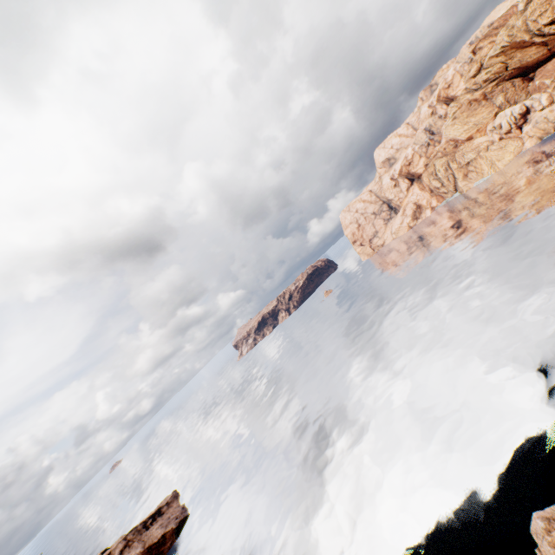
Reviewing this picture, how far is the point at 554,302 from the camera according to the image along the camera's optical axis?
112 feet

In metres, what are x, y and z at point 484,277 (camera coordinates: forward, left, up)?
(50.12, -37.36, 0.08)

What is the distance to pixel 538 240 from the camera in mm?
46625

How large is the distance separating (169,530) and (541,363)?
73.7 metres

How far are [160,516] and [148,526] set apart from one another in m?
4.48

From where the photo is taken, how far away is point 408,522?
87.1 feet

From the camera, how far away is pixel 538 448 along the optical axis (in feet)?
77.0

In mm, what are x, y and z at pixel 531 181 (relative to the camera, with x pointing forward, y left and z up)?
(67938, -62099, 23460)

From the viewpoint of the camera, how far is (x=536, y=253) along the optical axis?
44.4 metres

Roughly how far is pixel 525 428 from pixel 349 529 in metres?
20.9

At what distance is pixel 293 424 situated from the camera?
5975cm

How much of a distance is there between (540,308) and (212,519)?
6570 centimetres

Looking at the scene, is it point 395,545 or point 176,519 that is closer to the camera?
point 395,545

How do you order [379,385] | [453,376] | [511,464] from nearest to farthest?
[511,464] → [453,376] → [379,385]

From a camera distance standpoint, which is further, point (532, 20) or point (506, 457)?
point (532, 20)

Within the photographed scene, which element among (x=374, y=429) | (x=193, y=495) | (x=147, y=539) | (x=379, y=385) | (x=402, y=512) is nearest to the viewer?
(x=402, y=512)

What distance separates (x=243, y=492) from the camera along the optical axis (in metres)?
53.2

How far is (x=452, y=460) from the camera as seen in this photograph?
28.2m

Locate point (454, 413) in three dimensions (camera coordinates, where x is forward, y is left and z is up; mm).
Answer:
(32250, -20610, -15772)

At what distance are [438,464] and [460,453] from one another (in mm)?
2571

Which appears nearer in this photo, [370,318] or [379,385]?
[379,385]

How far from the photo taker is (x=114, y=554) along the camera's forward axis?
5741 centimetres

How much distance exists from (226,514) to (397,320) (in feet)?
168
